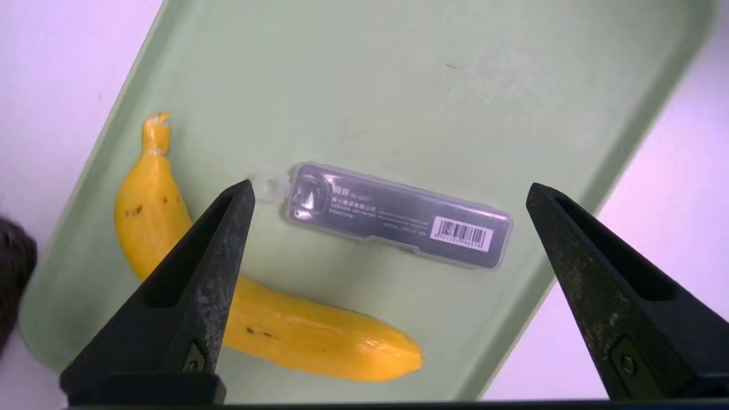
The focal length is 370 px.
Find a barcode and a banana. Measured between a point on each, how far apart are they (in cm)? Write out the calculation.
Barcode: pixel (462, 234), depth ≈ 20.5 cm
Banana: pixel (325, 340), depth ≈ 19.2 cm
Gap in the image plane ≈ 9.3 cm
Depth gap = 20.5 - 19.2 = 1.3 cm
Distance = sqrt(gap in the image plane^2 + depth gap^2) = sqrt(9.3^2 + 1.3^2) = 9.4 cm
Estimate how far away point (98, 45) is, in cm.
21.3
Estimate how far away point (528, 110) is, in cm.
21.3
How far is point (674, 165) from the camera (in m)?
0.22
